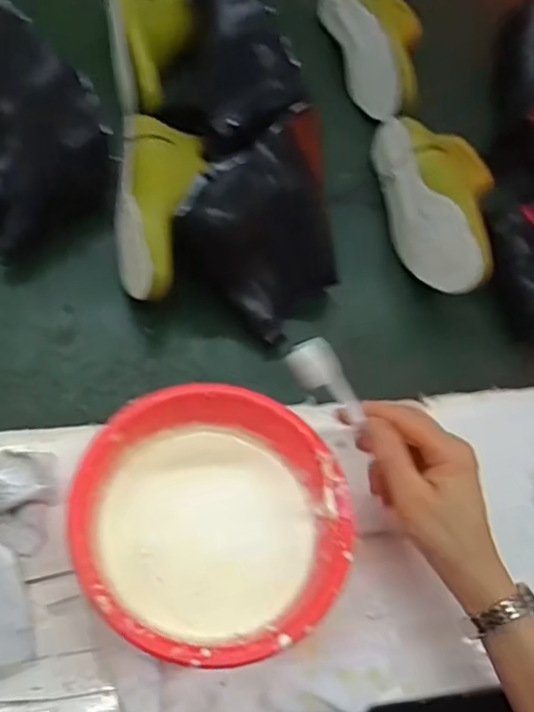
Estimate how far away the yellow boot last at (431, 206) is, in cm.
62.9
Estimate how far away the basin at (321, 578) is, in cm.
43.2
